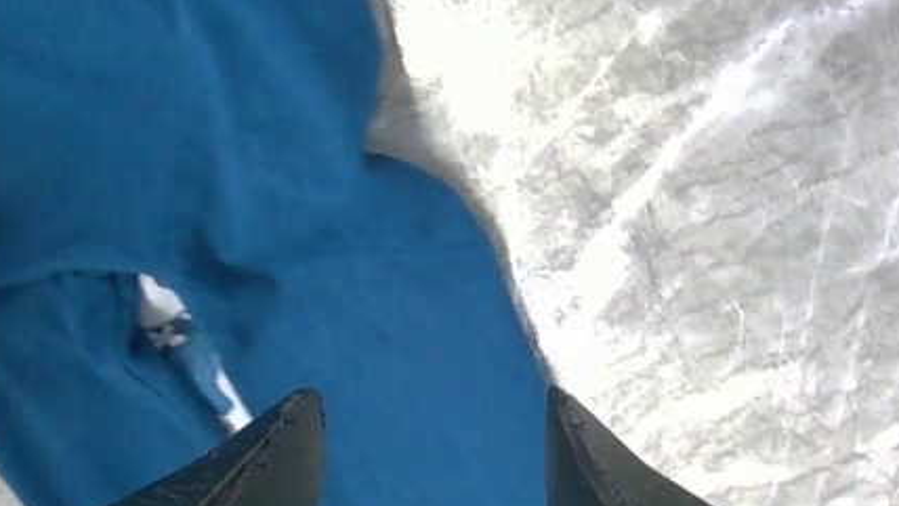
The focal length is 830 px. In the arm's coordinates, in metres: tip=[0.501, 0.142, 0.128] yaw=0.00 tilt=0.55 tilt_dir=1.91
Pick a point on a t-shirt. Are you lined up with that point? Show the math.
T-shirt: pixel (45, 40)
Where the gripper would land: (520, 244)
Error right in the image ≈ -0.147 m
Error up in the image ≈ 0.059 m
Image right, in the arm's axes = (cos(yaw), sin(yaw)) = (cos(0.00), sin(0.00)) = (1.000, 0.000)
Image up, in the arm's axes = (-sin(yaw), cos(yaw)) = (0.000, 1.000)
Move = error right * image right + error up * image up = -0.147 * (1.000, 0.000) + 0.059 * (0.000, 1.000) = (-0.147, 0.059) m
New position = tip + move = (0.501, 0.142) + (-0.147, 0.059) = (0.354, 0.201) m
Distance to move = sqrt((-0.147)^2 + 0.059^2) = 0.158 m
Lined up (within 0.02 m)? 0.158 >= 0.02, so no
